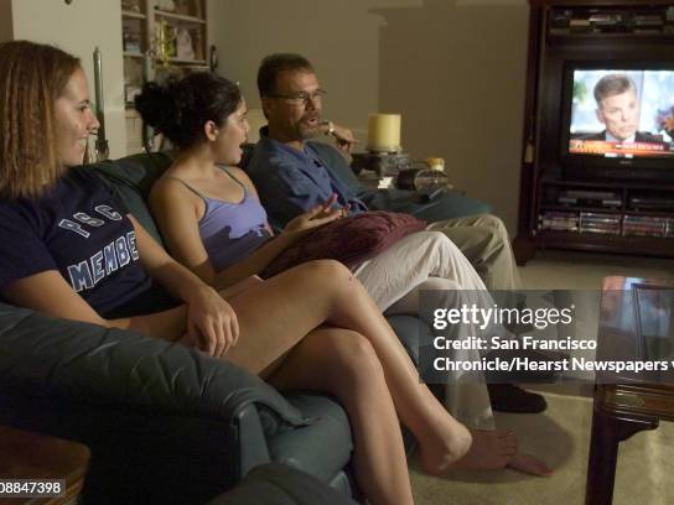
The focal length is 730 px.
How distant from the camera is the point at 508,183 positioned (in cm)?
464

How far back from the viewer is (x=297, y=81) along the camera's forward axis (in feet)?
7.88

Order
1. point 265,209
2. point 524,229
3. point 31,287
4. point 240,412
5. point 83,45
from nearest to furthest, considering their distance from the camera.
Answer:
point 240,412 < point 31,287 < point 265,209 < point 83,45 < point 524,229

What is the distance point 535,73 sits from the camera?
13.1 feet

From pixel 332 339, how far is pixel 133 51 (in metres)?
3.71

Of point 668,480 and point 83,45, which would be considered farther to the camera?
point 83,45

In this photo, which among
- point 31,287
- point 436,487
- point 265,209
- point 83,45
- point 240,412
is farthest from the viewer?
point 83,45

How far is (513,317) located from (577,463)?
23.7 inches

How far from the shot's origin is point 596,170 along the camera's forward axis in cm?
413

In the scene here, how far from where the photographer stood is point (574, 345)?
97.9 inches

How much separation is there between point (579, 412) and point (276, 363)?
3.84 feet

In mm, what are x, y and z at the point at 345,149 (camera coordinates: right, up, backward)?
(35, 441, -3092)

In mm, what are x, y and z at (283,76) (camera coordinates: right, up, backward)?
(-178, 582, -2398)

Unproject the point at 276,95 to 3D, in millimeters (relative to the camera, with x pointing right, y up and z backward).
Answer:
(-199, 519, -2408)

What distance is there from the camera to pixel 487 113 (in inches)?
180

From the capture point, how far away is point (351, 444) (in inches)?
53.7

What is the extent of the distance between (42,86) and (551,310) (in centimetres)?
209

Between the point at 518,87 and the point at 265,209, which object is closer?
the point at 265,209

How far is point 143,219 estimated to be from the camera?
71.5 inches

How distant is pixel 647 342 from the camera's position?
170cm

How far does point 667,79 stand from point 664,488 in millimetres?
2785

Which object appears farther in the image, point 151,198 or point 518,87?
point 518,87

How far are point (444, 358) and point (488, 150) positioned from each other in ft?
9.71
